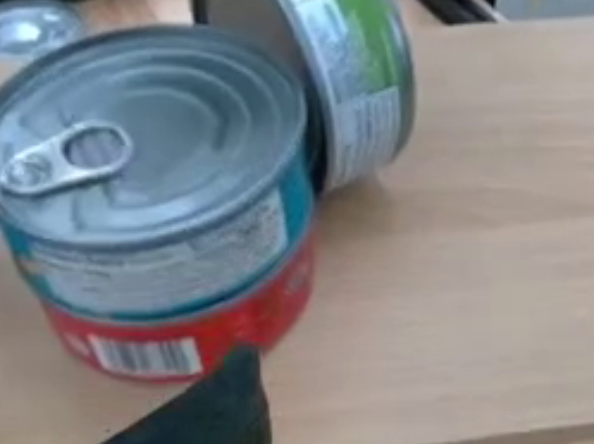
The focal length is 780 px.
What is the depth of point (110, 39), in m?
0.220
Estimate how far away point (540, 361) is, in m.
0.231
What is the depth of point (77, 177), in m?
0.186
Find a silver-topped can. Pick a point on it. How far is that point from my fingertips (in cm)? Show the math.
Where the fingertips would meet: at (459, 386), depth ≈ 10.9 cm
Silver-topped can: at (151, 192), depth ≈ 18.5 cm
Ahead = object depth - fingertip depth = 18.5 - 10.9 = 7.6 cm
Right of the fingertips ≈ -6.6 cm
Down from the fingertips ≈ -3.3 cm
Total distance = √(ahead² + right² + down²) = √(7.6² + (-6.6)² + (-3.3)²) = 10.6 cm
